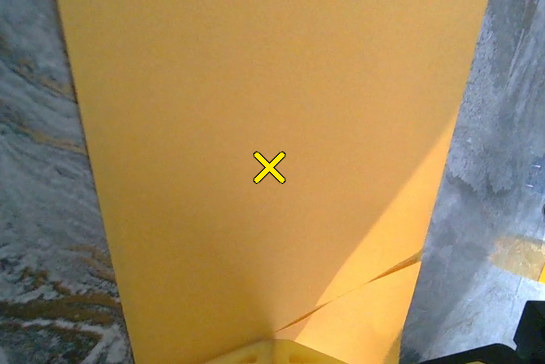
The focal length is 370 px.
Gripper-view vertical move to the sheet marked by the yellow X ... up
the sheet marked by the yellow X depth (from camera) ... 0.074 meters
